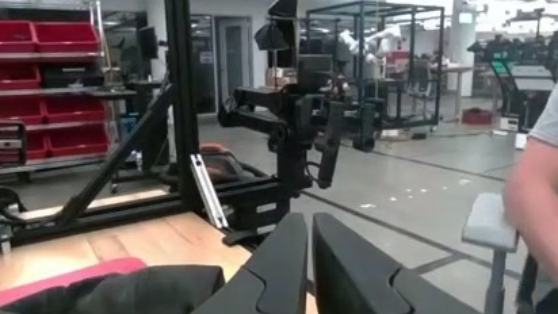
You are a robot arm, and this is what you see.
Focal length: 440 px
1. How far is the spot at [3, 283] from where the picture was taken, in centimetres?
55.7 cm.
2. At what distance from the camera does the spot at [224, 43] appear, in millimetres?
5139 mm.
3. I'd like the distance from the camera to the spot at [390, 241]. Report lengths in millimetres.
2628 mm.
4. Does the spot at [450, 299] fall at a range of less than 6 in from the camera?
Yes.
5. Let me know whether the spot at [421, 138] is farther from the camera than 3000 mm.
Yes.
